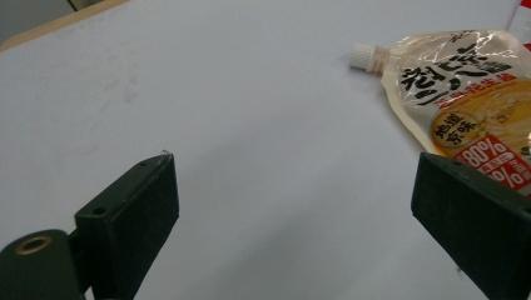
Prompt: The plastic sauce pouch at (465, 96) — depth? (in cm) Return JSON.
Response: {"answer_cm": 16.4}

